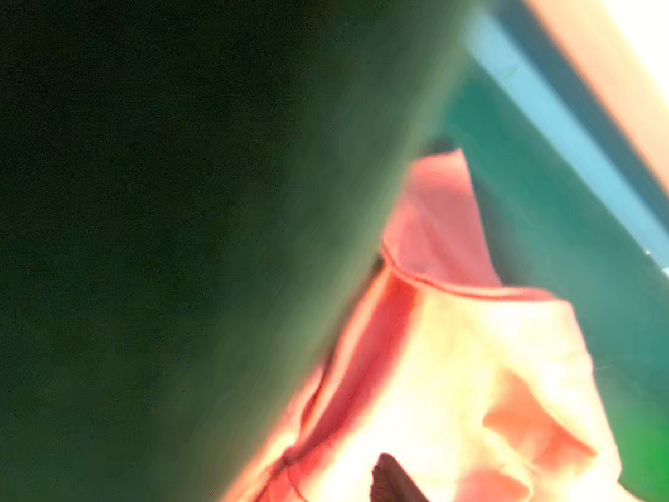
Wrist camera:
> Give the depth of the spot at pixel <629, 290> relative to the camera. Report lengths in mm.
The spot at pixel <629, 290> sits about 252 millimetres away.
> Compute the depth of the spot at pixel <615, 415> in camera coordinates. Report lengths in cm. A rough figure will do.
Looks like 26 centimetres.
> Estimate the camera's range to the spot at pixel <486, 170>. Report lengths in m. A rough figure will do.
Looks like 0.17 metres.
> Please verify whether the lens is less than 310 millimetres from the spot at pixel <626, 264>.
Yes.
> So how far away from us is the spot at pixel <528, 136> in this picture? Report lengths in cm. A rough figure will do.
Around 19 centimetres.
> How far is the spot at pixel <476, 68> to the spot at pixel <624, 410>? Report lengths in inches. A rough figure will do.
9 inches
